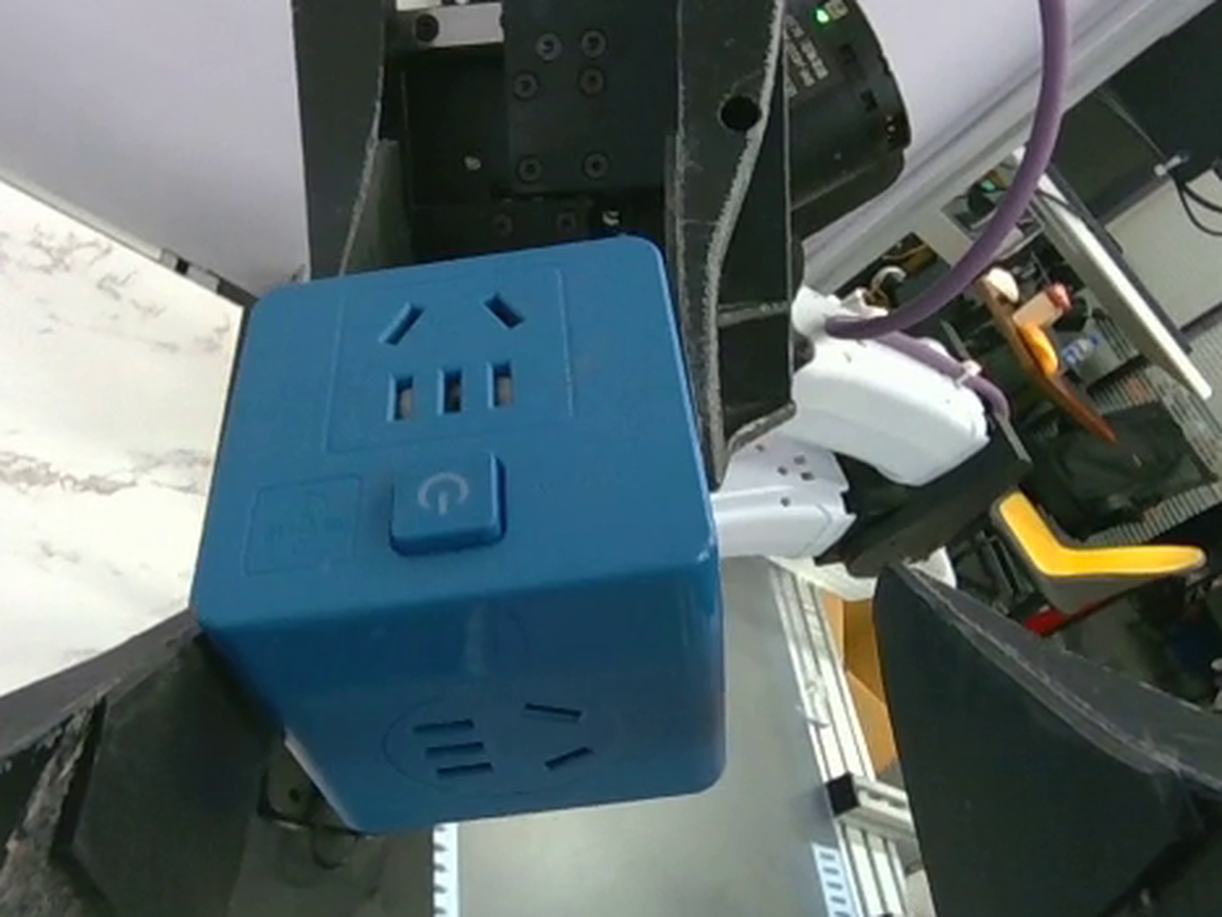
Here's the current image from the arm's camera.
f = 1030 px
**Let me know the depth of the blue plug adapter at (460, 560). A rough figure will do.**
11 centimetres

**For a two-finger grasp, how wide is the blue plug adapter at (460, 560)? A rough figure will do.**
6 centimetres

